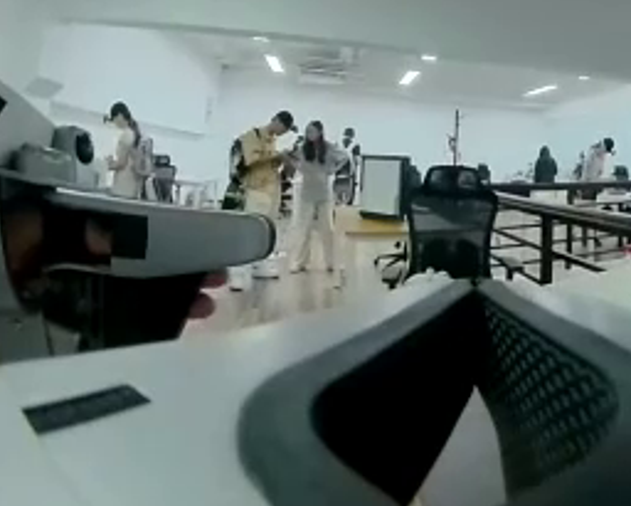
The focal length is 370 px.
Looking at point column 378, row 225 and point column 427, row 196, the camera sits closer to point column 427, row 196.
Relative to the camera, point column 400, row 43 sits at a depth of 2.62 metres.
From the lens, point column 351, row 230 is about 2.43 metres away.
distance from point column 400, row 43 to point column 375, row 215 is roughly 1.41 metres
In this image, the depth of point column 375, row 215 is roughly 2.71 metres.
Along the camera's viewing axis, point column 269, row 25 is 2.67 metres out.
